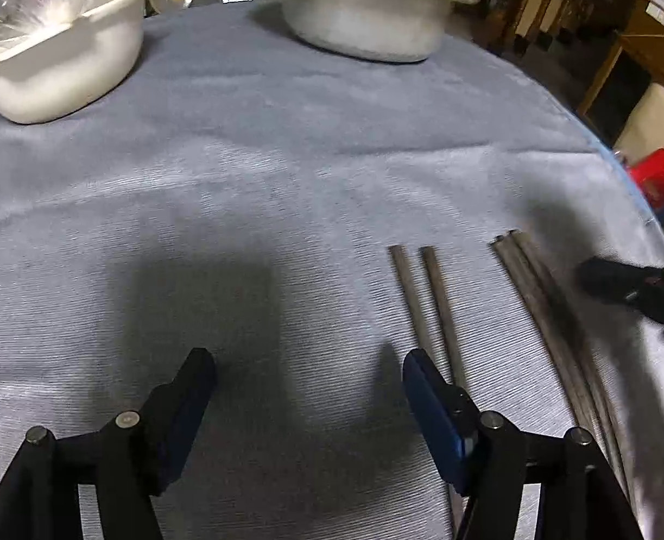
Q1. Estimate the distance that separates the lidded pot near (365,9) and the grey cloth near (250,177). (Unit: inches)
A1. 9.0

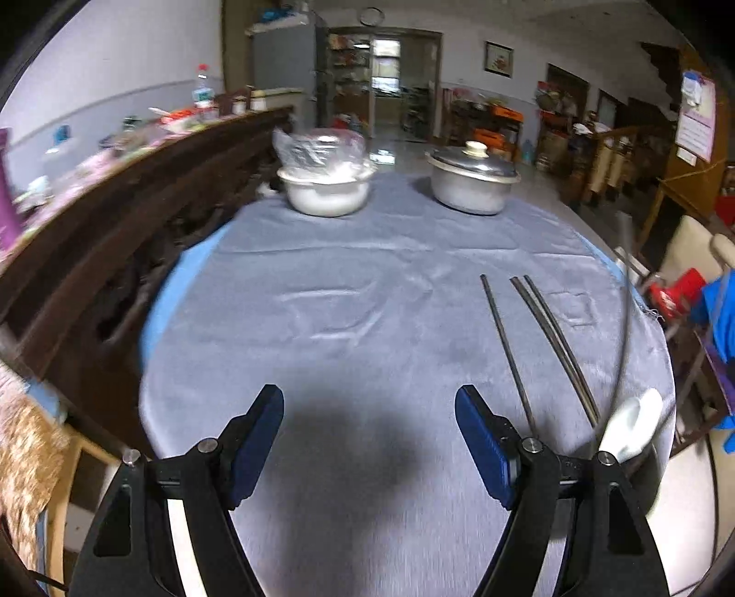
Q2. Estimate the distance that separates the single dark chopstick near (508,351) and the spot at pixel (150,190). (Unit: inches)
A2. 20.1

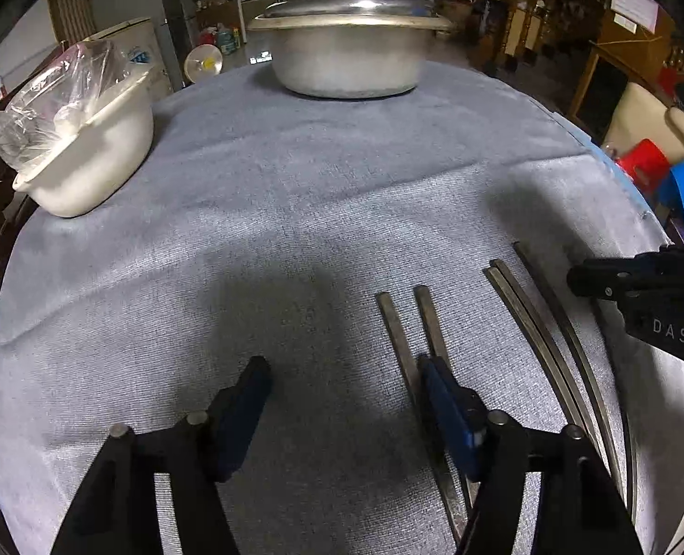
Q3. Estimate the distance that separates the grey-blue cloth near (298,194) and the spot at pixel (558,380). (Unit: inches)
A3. 8.1

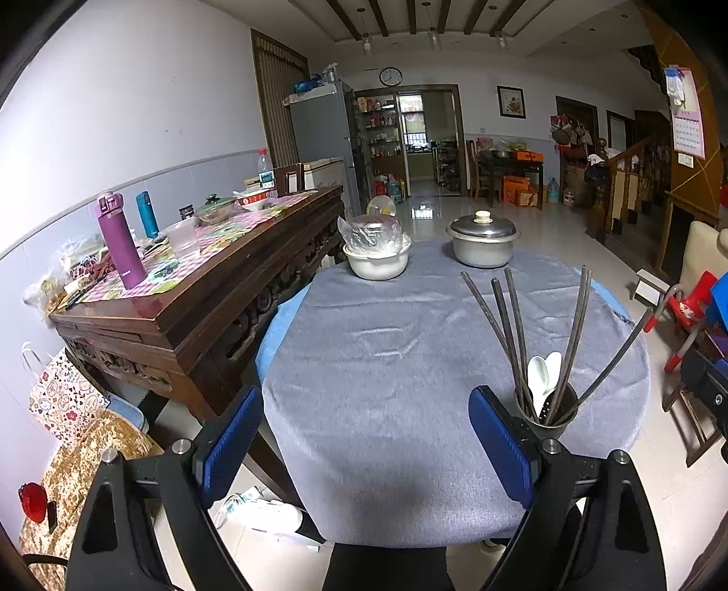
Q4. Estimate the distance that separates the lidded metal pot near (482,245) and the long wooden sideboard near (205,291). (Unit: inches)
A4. 25.2

